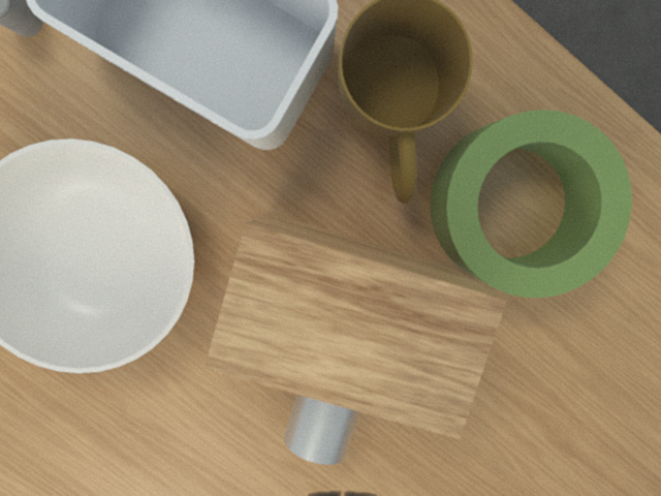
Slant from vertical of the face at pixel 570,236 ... 0 degrees
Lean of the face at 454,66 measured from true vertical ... 2 degrees
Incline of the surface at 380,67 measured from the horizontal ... 0 degrees
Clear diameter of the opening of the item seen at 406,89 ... 7.0 centimetres
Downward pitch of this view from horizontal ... 83 degrees
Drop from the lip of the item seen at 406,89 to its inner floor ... 6.3 centimetres
